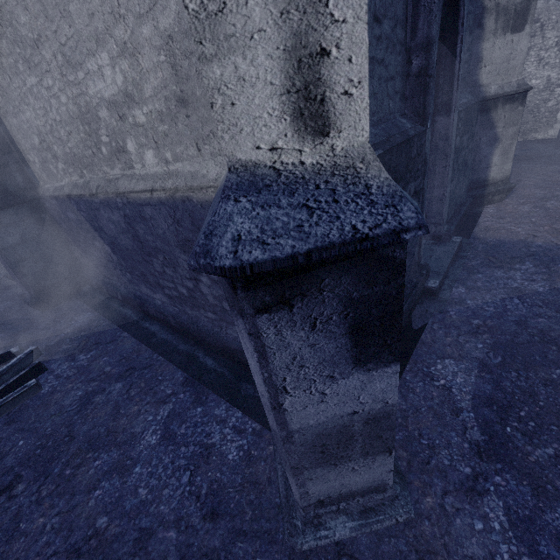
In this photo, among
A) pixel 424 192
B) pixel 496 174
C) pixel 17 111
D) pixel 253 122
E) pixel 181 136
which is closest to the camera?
pixel 253 122

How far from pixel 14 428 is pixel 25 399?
1.55 feet

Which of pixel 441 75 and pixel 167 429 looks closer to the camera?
pixel 167 429

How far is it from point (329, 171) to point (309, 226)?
21 centimetres

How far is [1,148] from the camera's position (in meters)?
5.55

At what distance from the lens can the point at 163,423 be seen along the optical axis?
3.31 m

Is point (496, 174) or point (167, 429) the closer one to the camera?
point (167, 429)

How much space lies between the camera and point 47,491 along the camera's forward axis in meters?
2.88

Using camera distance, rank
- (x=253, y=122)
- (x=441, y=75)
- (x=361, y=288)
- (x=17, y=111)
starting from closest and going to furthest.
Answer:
1. (x=253, y=122)
2. (x=361, y=288)
3. (x=441, y=75)
4. (x=17, y=111)

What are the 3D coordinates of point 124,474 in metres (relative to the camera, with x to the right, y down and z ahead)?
(-1.60, 2.00, 2.88)

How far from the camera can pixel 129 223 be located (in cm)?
368

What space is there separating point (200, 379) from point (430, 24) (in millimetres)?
4866

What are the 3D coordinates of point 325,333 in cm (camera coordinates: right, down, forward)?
(18, 22, 112)

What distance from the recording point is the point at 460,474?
2.35 meters

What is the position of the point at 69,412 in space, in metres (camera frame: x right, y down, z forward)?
(-2.81, 1.77, 3.73)

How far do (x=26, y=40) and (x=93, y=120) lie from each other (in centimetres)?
124

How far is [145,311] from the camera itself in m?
5.20

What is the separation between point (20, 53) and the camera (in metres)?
3.54

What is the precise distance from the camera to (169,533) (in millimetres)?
2379

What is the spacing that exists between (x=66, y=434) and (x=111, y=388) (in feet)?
2.21

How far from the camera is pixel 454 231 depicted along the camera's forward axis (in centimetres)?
552

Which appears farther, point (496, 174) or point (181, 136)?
point (496, 174)

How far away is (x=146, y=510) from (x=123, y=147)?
3.67 meters
